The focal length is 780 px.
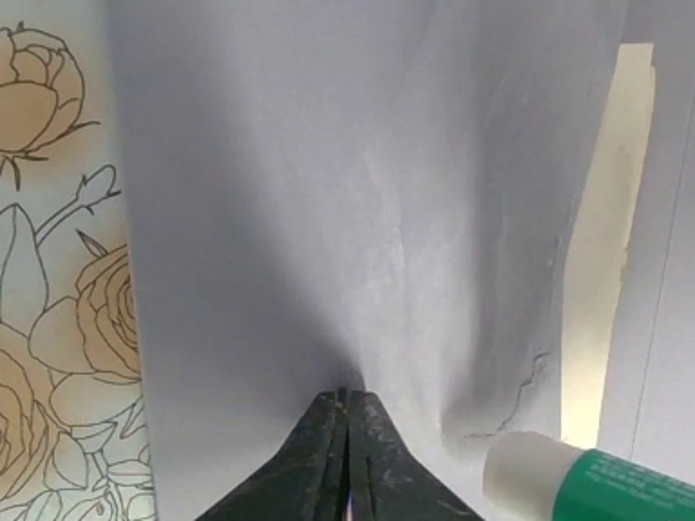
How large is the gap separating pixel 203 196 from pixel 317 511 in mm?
62

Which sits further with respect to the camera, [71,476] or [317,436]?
[71,476]

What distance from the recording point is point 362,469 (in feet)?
0.33

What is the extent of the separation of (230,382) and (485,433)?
0.187ft

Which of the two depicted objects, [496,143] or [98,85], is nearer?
[98,85]

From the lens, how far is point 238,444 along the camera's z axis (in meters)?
0.15

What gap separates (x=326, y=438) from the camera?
0.366ft

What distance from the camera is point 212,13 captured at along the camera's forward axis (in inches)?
4.79

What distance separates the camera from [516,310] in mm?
157

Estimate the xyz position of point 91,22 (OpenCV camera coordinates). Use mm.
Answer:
(-38, -35, 117)

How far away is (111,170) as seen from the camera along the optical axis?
4.91 inches

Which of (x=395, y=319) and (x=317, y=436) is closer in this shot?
(x=317, y=436)

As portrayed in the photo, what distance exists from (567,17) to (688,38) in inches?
1.09

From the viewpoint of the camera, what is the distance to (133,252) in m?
0.13

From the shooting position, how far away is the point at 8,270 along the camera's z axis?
125 mm

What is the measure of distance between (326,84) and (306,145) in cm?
1.1

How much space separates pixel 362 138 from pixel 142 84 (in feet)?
0.12

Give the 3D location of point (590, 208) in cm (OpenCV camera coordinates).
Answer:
(4.8, -1.0, 15.5)

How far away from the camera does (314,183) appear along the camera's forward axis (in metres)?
0.14

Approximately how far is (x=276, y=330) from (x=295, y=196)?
0.03 meters

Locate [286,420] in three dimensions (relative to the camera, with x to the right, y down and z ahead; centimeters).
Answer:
(-1.2, 3.1, 14.9)
